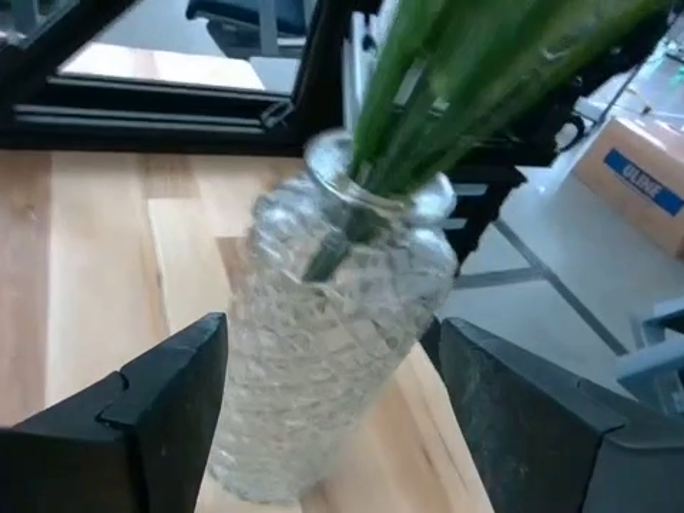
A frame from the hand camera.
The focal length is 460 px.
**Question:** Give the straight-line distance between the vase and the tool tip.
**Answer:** Around 0.3 inches to the vase.

